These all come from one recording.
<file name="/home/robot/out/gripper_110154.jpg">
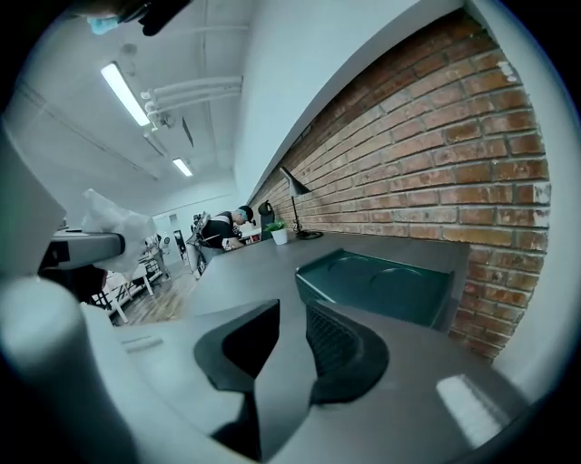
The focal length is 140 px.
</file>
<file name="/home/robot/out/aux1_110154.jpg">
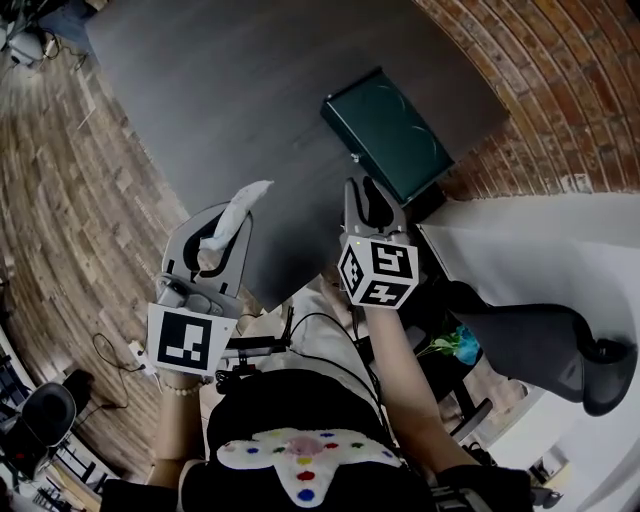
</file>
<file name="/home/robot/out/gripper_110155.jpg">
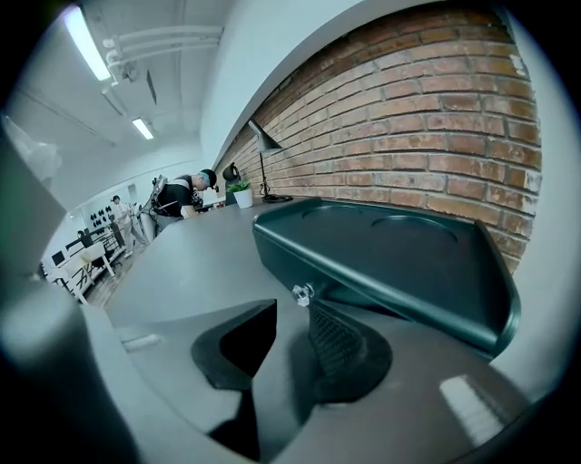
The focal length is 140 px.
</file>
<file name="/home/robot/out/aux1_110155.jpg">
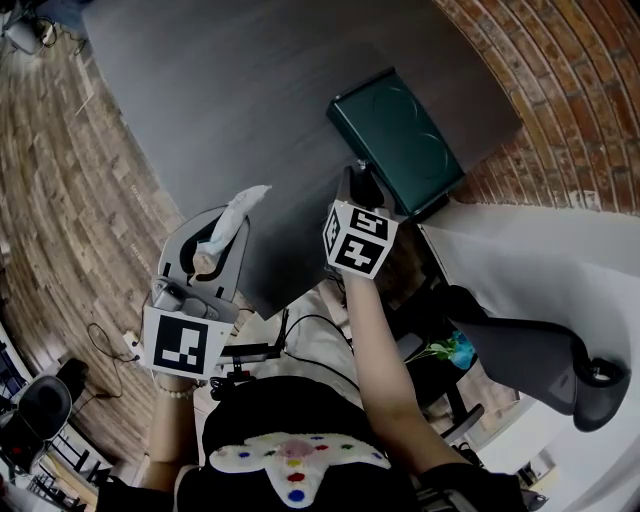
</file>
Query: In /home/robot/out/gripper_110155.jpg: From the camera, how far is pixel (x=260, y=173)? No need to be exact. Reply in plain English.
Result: Seen from the camera, pixel (x=260, y=173) lies at a depth of 47 in.
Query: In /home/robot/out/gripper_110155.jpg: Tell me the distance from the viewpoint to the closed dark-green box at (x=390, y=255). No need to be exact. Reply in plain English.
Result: From the lens, the closed dark-green box at (x=390, y=255) is about 4 in away.
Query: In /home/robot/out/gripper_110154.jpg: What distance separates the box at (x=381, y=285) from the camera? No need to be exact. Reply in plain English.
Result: From where the picture was taken, the box at (x=381, y=285) is about 7 in away.
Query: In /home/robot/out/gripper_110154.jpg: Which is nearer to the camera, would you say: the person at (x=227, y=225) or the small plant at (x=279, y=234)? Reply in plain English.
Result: Between the person at (x=227, y=225) and the small plant at (x=279, y=234), the lens is nearest to the small plant.
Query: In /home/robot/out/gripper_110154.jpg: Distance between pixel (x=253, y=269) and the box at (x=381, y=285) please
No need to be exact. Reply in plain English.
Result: The distance of pixel (x=253, y=269) from the box at (x=381, y=285) is about 20 in.
